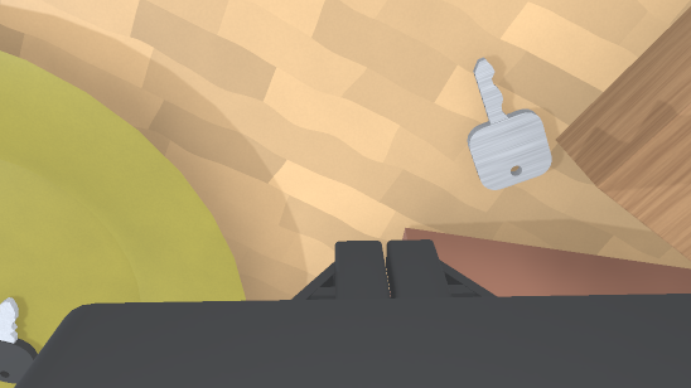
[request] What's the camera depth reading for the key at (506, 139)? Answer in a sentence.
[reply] The distance between the camera and the key at (506, 139) comes out to 18.5 centimetres.
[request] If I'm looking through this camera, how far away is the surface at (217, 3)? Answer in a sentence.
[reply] Seen from the camera, the surface at (217, 3) lies at a depth of 16.7 centimetres.
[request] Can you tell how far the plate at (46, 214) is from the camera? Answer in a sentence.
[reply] The camera depth at the plate at (46, 214) is 19.9 centimetres.
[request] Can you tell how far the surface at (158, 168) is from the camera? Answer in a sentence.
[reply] The surface at (158, 168) appears at a camera distance of 17.6 centimetres.
